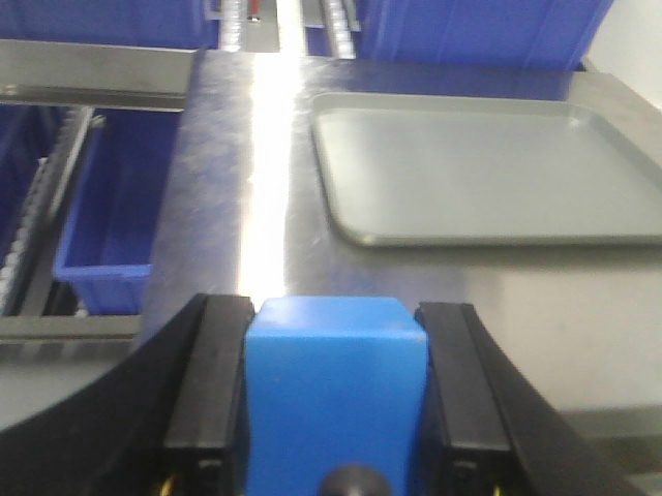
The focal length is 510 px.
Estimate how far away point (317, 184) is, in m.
0.46
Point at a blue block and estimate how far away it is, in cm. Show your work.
Location: (336, 414)
Opposite edges: (337, 297), (337, 467)
Size in pixels = 467 - 297 = 170 px
True size: about 3.5 cm
Distance = focal length * true size / size in pixels = 510 * 3.5 / 170 = 10.5 cm
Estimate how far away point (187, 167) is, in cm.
46.2
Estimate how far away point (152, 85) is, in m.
0.76
